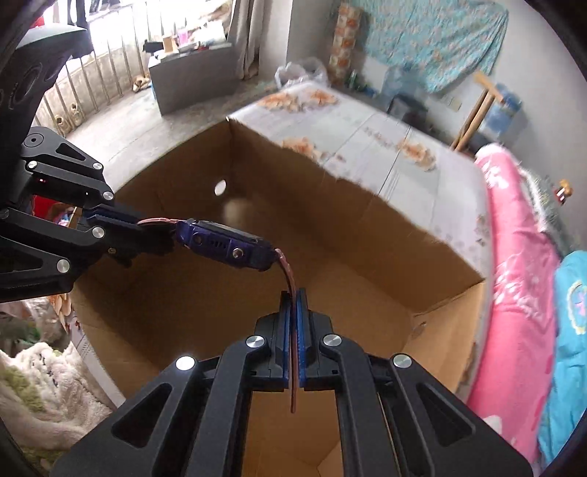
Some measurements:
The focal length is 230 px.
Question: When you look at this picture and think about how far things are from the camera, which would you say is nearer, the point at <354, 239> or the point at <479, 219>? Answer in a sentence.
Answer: The point at <354, 239> is nearer.

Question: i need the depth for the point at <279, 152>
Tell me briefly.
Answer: Somewhere near 23.2 centimeters.

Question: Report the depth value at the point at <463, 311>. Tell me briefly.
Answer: Estimated at 16.5 centimeters.

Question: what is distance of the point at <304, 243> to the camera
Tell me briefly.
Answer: Around 28.4 centimeters.

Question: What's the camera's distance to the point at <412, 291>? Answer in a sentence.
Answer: I'd say 23.3 centimeters.

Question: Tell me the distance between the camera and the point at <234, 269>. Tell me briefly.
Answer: Maybe 26.0 centimeters.

